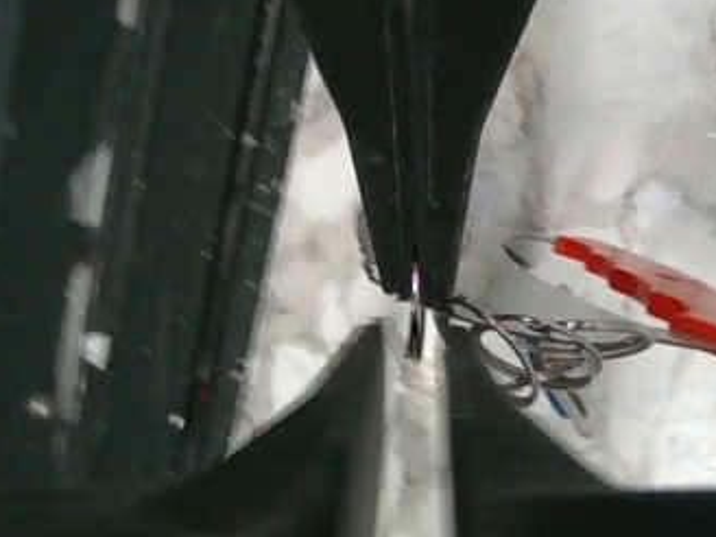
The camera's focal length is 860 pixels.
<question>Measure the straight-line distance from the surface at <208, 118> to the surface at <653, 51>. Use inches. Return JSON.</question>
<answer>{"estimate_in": 7.8}</answer>
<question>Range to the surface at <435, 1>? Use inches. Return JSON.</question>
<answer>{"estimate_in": 3.7}</answer>
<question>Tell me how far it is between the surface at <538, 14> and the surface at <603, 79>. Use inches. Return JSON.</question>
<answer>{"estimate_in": 1.5}</answer>
